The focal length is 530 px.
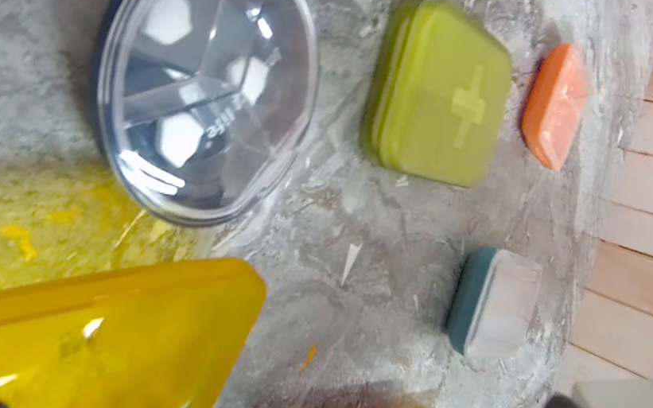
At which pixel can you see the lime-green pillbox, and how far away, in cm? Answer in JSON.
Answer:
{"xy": [437, 96], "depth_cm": 22.5}

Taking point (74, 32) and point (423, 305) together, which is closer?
point (74, 32)

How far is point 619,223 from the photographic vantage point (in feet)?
2.52

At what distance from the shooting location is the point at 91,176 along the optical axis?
0.449 feet

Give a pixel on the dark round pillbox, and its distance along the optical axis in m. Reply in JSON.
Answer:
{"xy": [204, 80], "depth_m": 0.144}

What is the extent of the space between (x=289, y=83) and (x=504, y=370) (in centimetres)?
41.1

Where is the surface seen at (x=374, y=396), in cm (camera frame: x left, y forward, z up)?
(-2.4, 31.3, -9.5)

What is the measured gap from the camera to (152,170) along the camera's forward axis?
13.3 cm

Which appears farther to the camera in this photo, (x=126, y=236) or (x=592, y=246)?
(x=592, y=246)

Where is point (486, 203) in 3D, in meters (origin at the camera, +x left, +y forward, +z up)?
(-0.102, 0.365, 0.003)

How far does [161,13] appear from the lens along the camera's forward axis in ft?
0.41

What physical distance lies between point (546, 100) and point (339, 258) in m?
0.20

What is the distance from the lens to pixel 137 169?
128mm

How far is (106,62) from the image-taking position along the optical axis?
0.365 feet

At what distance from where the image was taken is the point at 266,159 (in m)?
0.16

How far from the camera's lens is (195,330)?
0.17m

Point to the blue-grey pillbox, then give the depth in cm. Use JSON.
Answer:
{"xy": [495, 304], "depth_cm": 35.8}

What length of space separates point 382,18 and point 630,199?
665mm

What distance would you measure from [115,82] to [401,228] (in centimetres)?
19.2

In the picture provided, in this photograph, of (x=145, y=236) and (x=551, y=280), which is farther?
(x=551, y=280)
